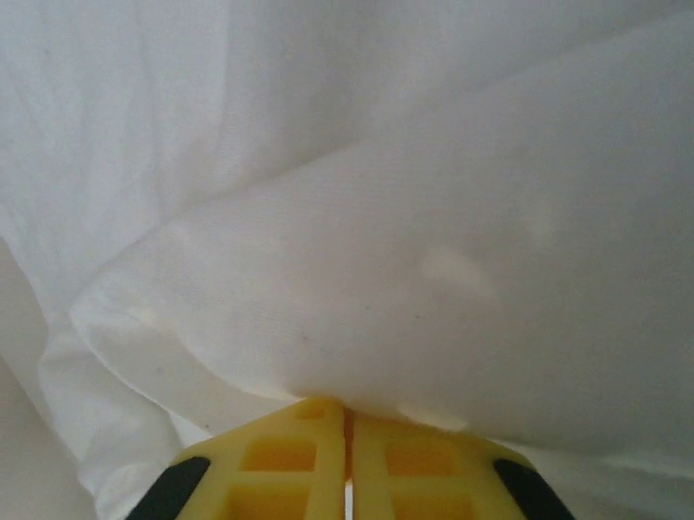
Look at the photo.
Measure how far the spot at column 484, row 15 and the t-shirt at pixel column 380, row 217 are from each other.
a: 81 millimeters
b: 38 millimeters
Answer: b: 38 millimeters
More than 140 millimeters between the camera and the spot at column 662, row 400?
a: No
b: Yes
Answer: a: No
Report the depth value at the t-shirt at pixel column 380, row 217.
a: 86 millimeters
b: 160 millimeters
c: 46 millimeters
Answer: a: 86 millimeters
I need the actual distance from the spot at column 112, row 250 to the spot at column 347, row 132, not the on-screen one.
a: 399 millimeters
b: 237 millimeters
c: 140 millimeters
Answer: c: 140 millimeters
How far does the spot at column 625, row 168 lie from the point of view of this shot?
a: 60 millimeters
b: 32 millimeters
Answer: a: 60 millimeters
